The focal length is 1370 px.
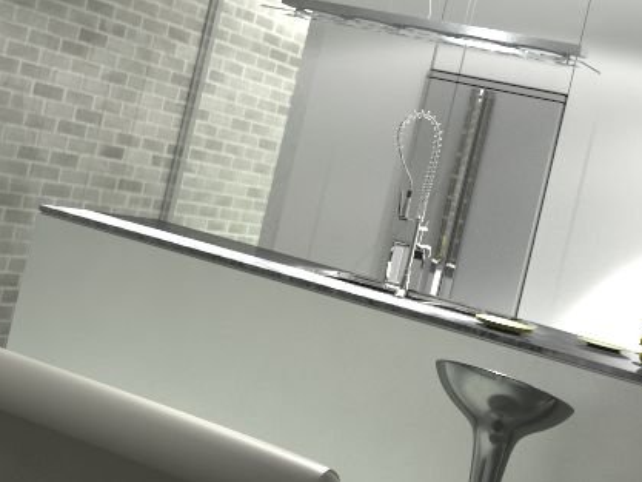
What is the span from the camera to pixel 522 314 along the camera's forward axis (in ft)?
22.2

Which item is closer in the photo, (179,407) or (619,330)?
(179,407)

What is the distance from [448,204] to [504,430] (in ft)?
9.06

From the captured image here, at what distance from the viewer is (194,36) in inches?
332

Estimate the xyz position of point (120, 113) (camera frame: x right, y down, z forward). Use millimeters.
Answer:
(-1172, -749, 7957)

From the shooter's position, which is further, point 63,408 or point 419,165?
point 419,165

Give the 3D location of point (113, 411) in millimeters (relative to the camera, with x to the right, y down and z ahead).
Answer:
(-537, 439, 3562)

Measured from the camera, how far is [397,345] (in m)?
5.00

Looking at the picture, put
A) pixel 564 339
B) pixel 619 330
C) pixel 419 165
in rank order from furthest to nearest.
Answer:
pixel 419 165 > pixel 619 330 > pixel 564 339

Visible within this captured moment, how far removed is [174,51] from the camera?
828 cm

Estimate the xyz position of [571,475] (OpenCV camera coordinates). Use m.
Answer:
(0.85, 0.79, 4.69)

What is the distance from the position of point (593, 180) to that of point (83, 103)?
2.88 m

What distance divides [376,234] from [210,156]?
5.47 feet

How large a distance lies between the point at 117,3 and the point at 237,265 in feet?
9.46

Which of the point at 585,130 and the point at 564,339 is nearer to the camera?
the point at 564,339

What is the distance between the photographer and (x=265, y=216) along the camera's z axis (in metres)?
7.47

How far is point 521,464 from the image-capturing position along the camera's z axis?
4773mm

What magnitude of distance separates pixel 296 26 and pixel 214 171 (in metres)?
1.02

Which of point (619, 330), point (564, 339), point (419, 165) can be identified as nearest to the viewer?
point (564, 339)

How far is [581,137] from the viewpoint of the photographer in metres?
6.69

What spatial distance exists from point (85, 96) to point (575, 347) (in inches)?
144

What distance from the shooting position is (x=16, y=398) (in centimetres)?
367

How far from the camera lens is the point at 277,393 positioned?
5.22 m
